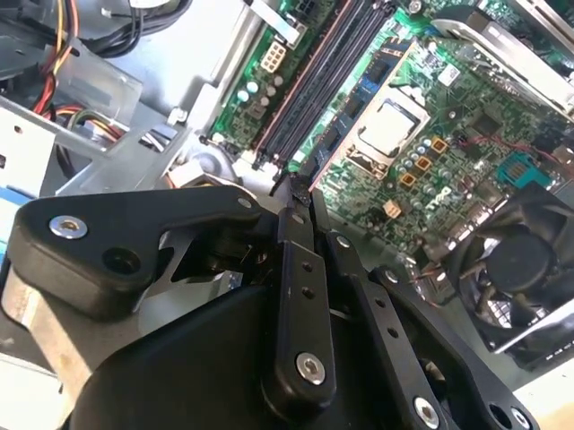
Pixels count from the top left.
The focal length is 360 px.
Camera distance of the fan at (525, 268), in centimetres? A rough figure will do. 23 cm
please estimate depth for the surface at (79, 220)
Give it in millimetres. 72 mm
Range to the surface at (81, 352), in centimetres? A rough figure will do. 6 cm
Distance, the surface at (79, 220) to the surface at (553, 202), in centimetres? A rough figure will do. 27 cm
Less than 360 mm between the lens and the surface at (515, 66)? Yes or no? yes
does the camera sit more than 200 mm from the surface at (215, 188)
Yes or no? no
